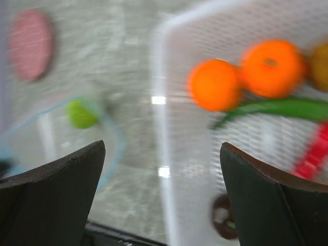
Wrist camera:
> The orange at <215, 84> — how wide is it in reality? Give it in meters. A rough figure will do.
About 0.07 meters, judging by the image.
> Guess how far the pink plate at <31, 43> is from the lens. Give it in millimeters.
Approximately 569 millimeters.
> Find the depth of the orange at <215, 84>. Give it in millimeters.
269 millimeters from the camera.
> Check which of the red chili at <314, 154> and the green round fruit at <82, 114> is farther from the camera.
It's the green round fruit.
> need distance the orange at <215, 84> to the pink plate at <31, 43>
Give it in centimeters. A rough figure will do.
Best guess: 57 centimeters.
